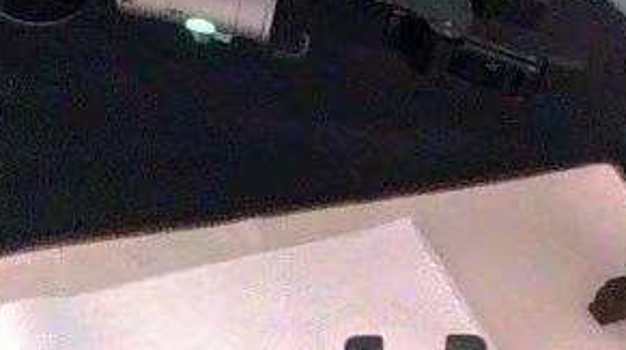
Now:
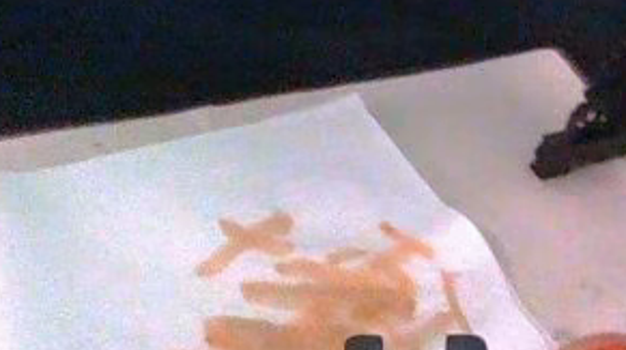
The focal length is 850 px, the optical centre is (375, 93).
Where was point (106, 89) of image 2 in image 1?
[149, 190]
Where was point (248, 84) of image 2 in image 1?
[297, 192]
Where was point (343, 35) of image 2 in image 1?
[394, 135]
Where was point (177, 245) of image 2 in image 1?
out of view
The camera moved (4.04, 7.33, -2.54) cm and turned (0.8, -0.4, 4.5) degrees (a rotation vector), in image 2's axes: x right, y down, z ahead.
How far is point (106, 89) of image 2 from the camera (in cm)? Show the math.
Same point in image 1: (149, 190)
Lens distortion: small
With the camera's turn undone = (149, 190) rotated by (-0.8, 0.4, -4.5) degrees = (164, 219)
Disparity in y = 219 − 89 = 130 px
Pixels from centre = 219 − 93 = 126 px
Depth = (focal length × move down − pixels from centre × move ahead) ÷ disparity = (850 × 7.33 − 126 × (-2.54)) ÷ 130 = (6230.5 − (-320.04)) ÷ 130 = 6550.54 ÷ 130 = 50.4 cm
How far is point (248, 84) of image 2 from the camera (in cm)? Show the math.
Same point in image 1: (297, 192)
Lens distortion: small
With the camera's turn undone = (297, 192) rotated by (-0.8, 0.4, -4.5) degrees = (311, 210)
Disparity in y = 210 − 84 = 126 px
Pixels from centre = 210 − 93 = 117 px
Depth = (focal length × move down − pixels from centre × move ahead) ÷ disparity = (850 × 7.33 − 117 × (-2.54)) ÷ 126 = (6230.5 − (-297.18)) ÷ 126 = 6527.68 ÷ 126 = 51.8 cm
